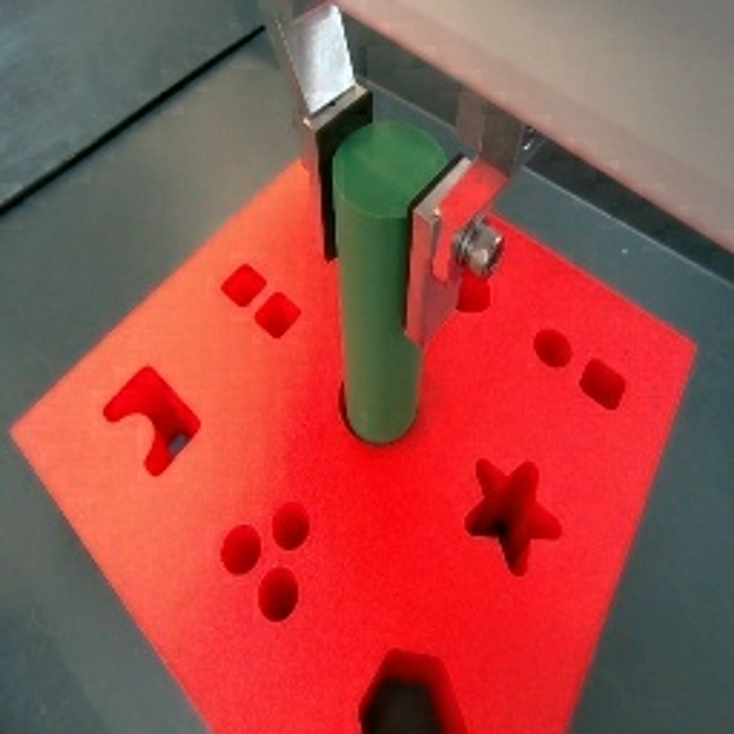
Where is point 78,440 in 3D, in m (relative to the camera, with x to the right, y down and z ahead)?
(-0.121, 0.024, 0.191)

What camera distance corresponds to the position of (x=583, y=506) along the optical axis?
178mm

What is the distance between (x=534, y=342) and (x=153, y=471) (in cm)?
18.2

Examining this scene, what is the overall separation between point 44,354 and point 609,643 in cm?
33.1

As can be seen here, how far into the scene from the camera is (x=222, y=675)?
0.496 feet

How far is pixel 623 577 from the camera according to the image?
0.705 ft

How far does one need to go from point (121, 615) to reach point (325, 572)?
10.9 cm

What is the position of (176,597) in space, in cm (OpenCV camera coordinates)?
(-6.7, 6.3, 16.2)

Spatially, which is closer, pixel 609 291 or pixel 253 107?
pixel 609 291

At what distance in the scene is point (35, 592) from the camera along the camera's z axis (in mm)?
211

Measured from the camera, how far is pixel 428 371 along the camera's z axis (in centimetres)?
20.7

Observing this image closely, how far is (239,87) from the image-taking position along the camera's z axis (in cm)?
40.0

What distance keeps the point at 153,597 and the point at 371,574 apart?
80 millimetres

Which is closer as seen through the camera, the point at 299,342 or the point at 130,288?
the point at 299,342

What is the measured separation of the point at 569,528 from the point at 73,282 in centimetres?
31.4

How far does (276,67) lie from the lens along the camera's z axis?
41.4 centimetres

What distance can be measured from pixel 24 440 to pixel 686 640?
0.302 metres

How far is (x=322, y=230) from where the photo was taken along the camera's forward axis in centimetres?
14.4

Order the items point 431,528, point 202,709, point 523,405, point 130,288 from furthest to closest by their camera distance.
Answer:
point 130,288 → point 523,405 → point 431,528 → point 202,709

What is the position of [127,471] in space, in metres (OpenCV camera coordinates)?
(-0.096, 0.033, 0.185)

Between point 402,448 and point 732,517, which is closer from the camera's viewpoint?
point 402,448

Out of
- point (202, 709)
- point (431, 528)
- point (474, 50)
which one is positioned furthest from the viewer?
point (431, 528)

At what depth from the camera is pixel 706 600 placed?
0.210 meters
